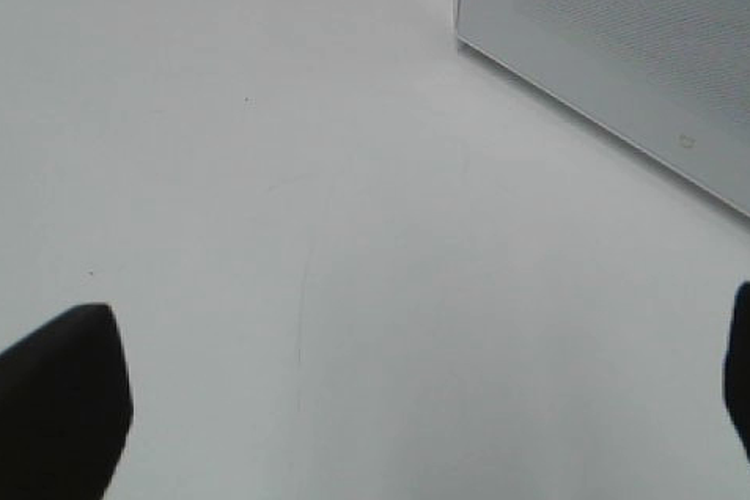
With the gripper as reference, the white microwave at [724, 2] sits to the right.
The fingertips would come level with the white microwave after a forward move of 270 millimeters.
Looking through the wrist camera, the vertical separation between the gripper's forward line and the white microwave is 24 millimeters up.
